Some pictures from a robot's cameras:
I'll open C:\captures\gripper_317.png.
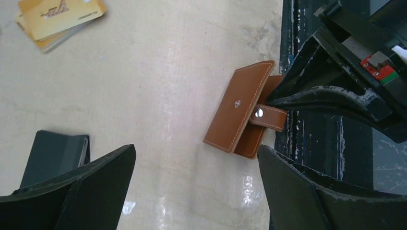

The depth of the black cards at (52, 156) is twenty-three centimetres.
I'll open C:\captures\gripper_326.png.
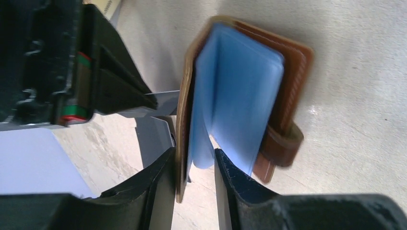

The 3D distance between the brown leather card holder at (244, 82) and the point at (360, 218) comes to ten centimetres.
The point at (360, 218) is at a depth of three centimetres.
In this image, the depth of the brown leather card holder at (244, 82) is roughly twelve centimetres.
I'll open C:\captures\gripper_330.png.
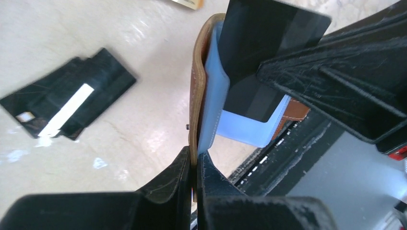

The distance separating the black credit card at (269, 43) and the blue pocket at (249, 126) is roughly six centimetres.
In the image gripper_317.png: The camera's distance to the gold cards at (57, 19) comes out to twenty-five centimetres.
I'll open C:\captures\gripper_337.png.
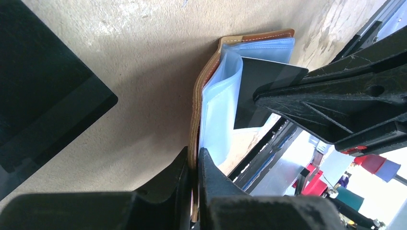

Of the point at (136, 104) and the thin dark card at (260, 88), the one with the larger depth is the thin dark card at (260, 88).
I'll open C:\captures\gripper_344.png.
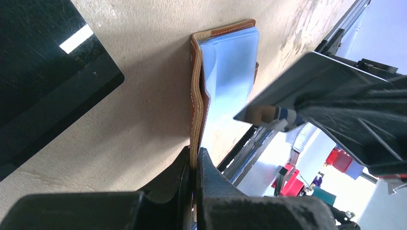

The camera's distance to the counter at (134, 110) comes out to fourteen centimetres.
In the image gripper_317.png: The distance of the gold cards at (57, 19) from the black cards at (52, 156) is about seventeen centimetres.
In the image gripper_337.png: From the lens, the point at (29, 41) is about seven centimetres away.
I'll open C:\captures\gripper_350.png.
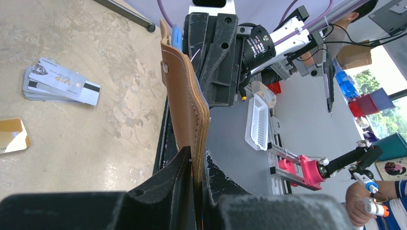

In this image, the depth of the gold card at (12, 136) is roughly thirty-three centimetres.
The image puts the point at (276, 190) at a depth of eighty-four centimetres.
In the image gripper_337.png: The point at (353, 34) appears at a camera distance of thirty-six centimetres.
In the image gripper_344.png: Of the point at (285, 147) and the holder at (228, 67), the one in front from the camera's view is the holder at (228, 67).
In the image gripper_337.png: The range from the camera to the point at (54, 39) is seven centimetres.
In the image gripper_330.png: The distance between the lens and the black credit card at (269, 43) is twelve centimetres.
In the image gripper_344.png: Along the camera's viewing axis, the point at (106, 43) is ten centimetres out.
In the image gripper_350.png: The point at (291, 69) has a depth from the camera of one hundred fifty-two centimetres.
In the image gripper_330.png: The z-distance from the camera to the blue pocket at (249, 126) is sixteen centimetres.
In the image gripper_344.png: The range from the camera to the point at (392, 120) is twelve centimetres.
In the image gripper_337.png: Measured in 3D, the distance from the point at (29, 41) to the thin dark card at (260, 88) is fourteen centimetres.
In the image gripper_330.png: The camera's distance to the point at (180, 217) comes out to seven centimetres.
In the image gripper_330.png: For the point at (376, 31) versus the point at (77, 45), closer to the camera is the point at (376, 31).
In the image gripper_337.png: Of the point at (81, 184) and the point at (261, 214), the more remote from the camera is the point at (81, 184).
